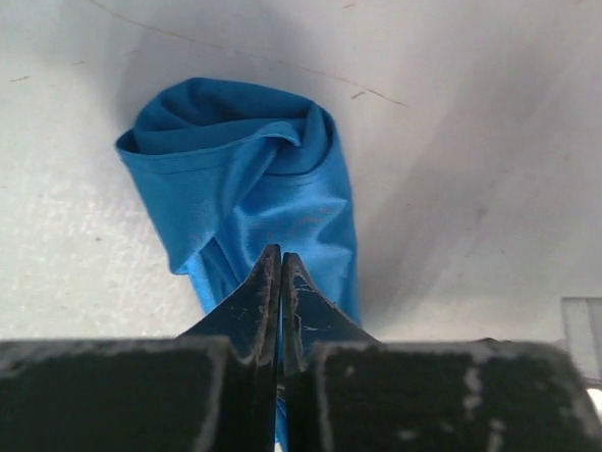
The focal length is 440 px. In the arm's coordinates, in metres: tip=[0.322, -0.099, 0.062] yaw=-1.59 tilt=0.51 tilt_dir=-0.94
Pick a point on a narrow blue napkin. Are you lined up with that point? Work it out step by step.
Narrow blue napkin: pixel (229, 150)
Spot straight below the gripper: (254, 219)
Offset right in the picture ≈ -0.011 m
Offset up in the picture ≈ 0.038 m
Picture right, in the arm's axes = (cos(yaw), sin(yaw)) = (cos(-1.59), sin(-1.59)) = (-0.019, -1.000)
Picture up, in the arm's axes = (-sin(yaw), cos(yaw)) = (1.000, -0.019)
Move = offset right × picture right + offset up × picture up = -0.011 × (-0.019, -1.000) + 0.038 × (1.000, -0.019) = (0.038, 0.010) m
Goal = tip + move = (0.322, -0.099) + (0.038, 0.010) = (0.360, -0.089) m
Distance to move = √(0.038² + 0.010²) = 0.039 m
Lined up (within 0.02 m)? 0.039 ≥ 0.02, so no
